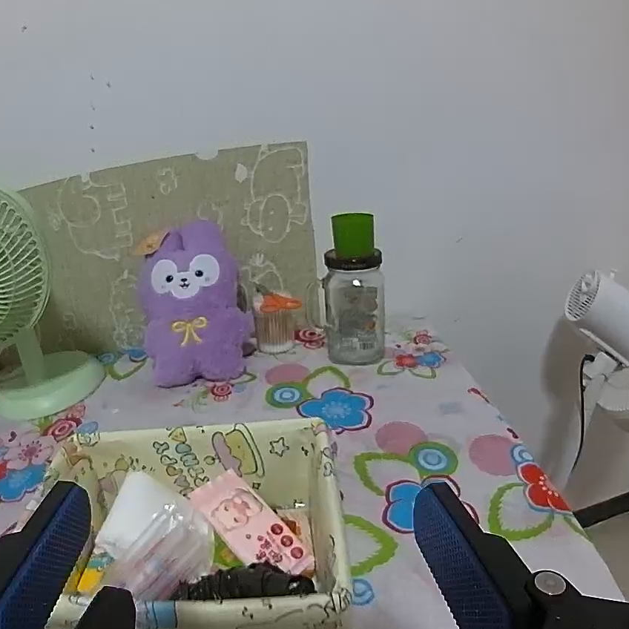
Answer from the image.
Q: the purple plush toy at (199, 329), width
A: 12.3 centimeters.
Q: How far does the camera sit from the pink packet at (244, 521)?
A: 29.5 centimeters.
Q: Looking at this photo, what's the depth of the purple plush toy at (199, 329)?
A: 56.2 centimeters.
